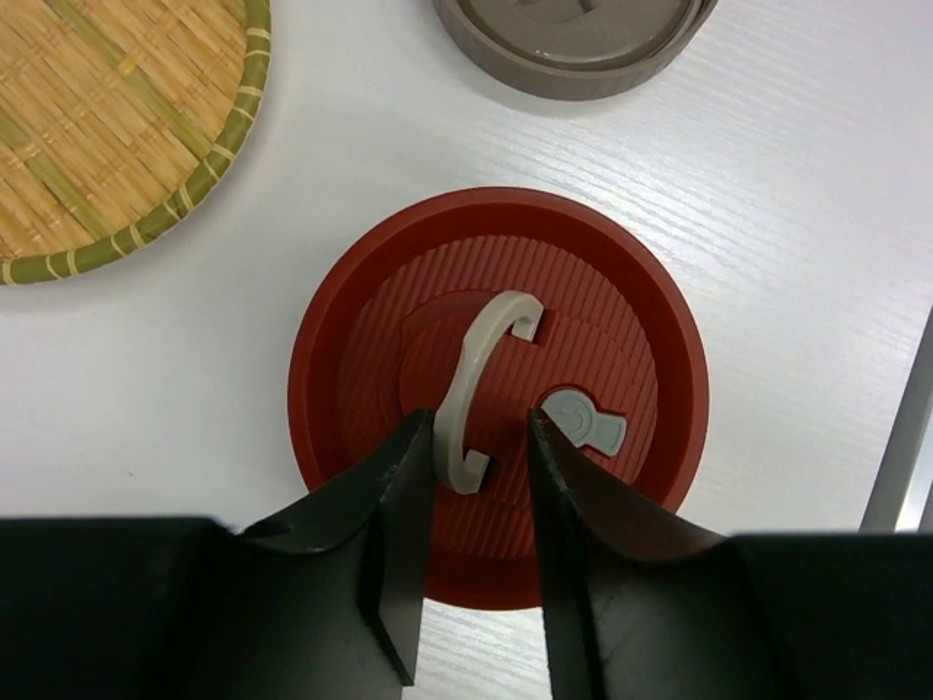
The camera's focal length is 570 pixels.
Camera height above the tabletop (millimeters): 216
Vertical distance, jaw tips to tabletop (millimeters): 67
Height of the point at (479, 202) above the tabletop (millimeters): 64
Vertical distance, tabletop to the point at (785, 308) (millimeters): 0
